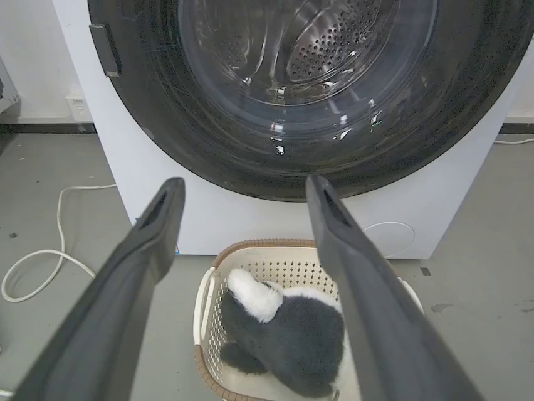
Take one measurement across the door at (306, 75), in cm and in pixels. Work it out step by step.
Actual span ≈ 48.0 cm
Opposite edges: (107, 75), (512, 75)
Span in pixels = 512 - 107 = 405 px
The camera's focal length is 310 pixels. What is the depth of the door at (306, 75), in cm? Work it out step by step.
Distance from the camera = focal length · actual span / span in pixels = 310 · 48.0 / 405 = 36.7 cm
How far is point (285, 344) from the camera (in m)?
0.43
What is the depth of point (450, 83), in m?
0.36
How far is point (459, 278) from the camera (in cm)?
63.0
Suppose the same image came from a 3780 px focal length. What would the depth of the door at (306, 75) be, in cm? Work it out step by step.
Distance from the camera = focal length · actual span / span in pixels = 3780 · 48.0 / 405 = 448.0 cm
